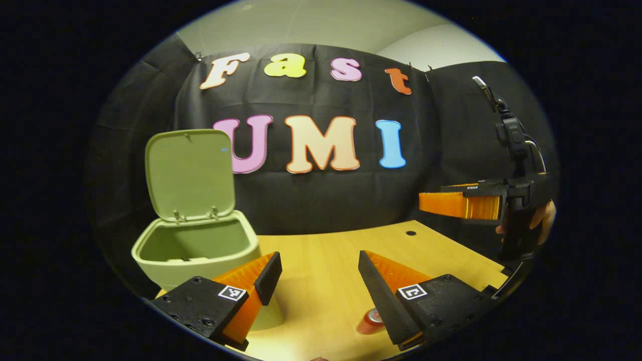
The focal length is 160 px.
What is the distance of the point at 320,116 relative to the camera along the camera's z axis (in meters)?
0.687

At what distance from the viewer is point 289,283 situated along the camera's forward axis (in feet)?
1.191

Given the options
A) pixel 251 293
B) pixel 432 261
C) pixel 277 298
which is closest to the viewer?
pixel 251 293

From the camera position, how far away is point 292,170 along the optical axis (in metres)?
0.693

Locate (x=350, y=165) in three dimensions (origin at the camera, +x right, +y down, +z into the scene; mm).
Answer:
(138, -90, 729)

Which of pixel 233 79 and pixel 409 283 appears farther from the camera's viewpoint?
pixel 233 79

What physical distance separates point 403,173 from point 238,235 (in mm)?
756

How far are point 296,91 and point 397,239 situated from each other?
904mm

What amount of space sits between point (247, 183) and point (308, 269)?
0.483 m

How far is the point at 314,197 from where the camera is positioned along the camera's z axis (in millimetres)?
728

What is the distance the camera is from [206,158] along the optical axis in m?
0.251

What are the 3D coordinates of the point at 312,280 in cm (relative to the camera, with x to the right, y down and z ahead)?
(-2.5, 32.4, 38.1)

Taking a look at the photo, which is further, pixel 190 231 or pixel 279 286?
pixel 279 286

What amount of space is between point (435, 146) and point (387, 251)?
28.33 inches

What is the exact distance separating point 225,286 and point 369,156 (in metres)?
0.757

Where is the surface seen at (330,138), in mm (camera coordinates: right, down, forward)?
(45, -229, 701)

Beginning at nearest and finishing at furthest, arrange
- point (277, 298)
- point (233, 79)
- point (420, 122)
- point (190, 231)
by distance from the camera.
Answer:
point (190, 231)
point (277, 298)
point (233, 79)
point (420, 122)

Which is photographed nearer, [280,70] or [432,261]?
[432,261]

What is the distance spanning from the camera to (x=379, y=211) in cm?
76.5

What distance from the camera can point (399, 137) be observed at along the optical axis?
0.717 metres

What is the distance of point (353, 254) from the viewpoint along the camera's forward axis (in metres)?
0.506

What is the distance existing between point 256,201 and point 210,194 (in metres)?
0.421

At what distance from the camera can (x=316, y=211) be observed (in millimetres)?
742
